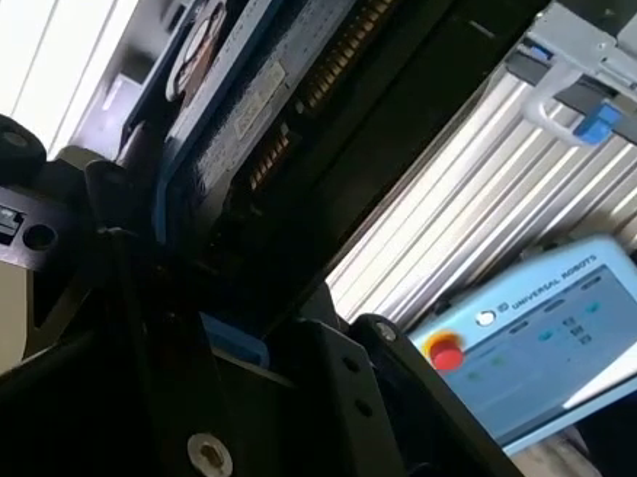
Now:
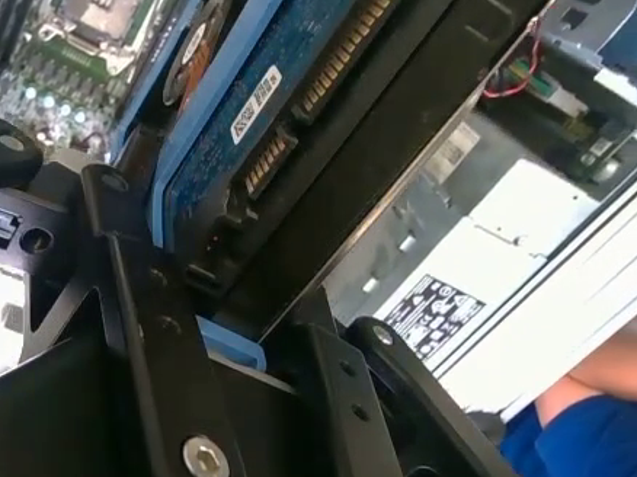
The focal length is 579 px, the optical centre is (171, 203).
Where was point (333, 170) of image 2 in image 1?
moved
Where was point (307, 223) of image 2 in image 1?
moved
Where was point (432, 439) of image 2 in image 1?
on the gripper
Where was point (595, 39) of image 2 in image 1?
out of view
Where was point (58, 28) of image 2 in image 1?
out of view
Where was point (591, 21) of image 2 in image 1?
out of view
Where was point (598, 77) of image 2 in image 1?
out of view
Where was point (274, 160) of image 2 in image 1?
moved
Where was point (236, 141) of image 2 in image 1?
moved
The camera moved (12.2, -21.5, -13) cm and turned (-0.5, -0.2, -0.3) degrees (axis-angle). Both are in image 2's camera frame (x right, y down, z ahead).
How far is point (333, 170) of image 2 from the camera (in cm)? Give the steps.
In image 1: it moved, so can't triangulate
Estimated depth ~ 9.5 cm
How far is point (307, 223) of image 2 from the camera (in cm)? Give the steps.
In image 1: it moved, so can't triangulate
Estimated depth ~ 9.9 cm
